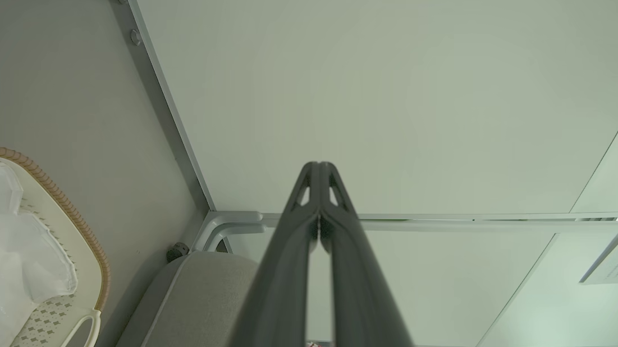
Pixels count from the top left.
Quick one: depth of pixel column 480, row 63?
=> 602 millimeters
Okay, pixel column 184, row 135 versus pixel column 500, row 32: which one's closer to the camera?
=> pixel column 500, row 32
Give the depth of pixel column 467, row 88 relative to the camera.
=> 634 millimeters
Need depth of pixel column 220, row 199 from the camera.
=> 888 millimeters
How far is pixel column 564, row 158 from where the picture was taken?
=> 700 millimeters
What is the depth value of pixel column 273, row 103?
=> 705 millimeters
